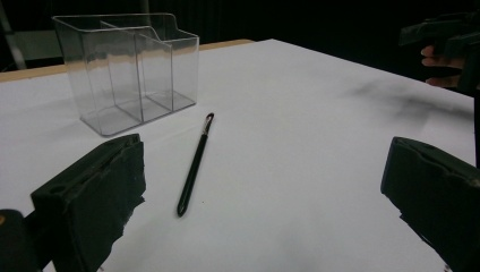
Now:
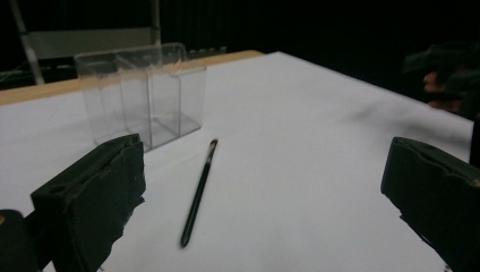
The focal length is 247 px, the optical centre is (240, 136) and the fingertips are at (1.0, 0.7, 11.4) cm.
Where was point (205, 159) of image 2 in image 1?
[201, 131]
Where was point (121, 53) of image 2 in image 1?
[106, 19]
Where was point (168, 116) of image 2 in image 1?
[160, 93]
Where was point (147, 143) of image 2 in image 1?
[138, 118]
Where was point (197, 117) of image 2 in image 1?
[191, 94]
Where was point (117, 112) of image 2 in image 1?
[105, 91]
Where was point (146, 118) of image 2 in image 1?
[137, 95]
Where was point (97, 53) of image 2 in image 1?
[80, 16]
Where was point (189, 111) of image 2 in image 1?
[182, 89]
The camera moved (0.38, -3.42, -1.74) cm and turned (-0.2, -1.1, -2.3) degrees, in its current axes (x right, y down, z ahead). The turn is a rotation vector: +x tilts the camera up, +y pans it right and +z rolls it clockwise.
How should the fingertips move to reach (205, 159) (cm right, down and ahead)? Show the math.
In image 1: (201, 131)
Lens distortion: small
Corrected for the turn = (201, 131) rotated by (0.2, 1.1, 2.3) degrees = (206, 129)
Disparity in y = 129 - 159 = -30 px
Pixels from centre = 129 - 136 = -7 px
Depth = (focal length * move down - pixels from centre * move ahead) / disparity = (247 * (-3.42) - (-7) * (-1.74)) / (-30) = (-844.74 - 12.18) / (-30) = -856.92 / (-30) = 28.6 cm
Right of the camera = (x - centre x) * depth / focal length = (205 - 240) * 28.6 / 247 = -4.1 cm
Down from the camera = (y - centre y) * depth / focal length = (159 - 136) * 28.6 / 247 = 2.7 cm
From the fingertips = (right, down, depth) - fingertips = (-4.1, 2.7, 28.6) - (1.0, 0.7, 11.4) = (-5.1, 2.0, 17.2) cm
Between the fingers? no
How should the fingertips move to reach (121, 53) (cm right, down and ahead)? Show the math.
In image 1: (106, 19)
Lens distortion: small
Corrected for the turn = (106, 19) rotated by (0.2, 1.1, 2.3) degrees = (117, 14)
Disparity in y = 14 - 53 = -39 px
Pixels from centre = 14 - 136 = -122 px
Depth = (focal length * move down - pixels from centre * move ahead) / disparity = (247 * (-3.42) - (-122) * (-1.74)) / (-39) = (-844.74 - 212.28) / (-39) = -1057.02 / (-39) = 27.1 cm
Right of the camera = (x - centre x) * depth / focal length = (121 - 240) * 27.1 / 247 = -13.1 cm
Down from the camera = (y - centre y) * depth / focal length = (53 - 136) * 27.1 / 247 = -9.1 cm
From the fingertips = (right, down, depth) - fingertips = (-13.1, -9.1, 27.1) - (1.0, 0.7, 11.4) = (-14.1, -9.8, 15.7) cm
Between the fingers? no
